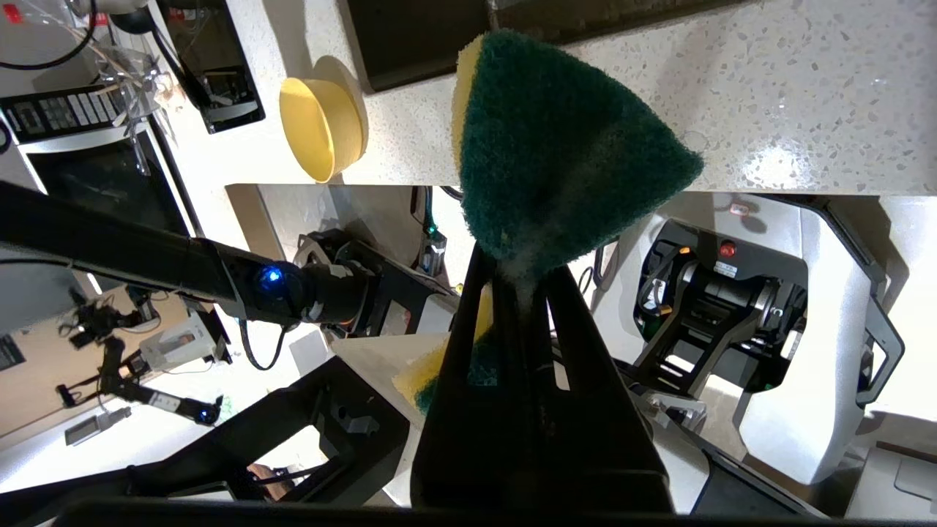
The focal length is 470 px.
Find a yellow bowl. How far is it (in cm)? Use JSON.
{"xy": [333, 125], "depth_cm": 50.4}
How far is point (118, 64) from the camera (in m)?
1.025
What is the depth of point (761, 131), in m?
0.254
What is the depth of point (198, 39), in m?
0.956
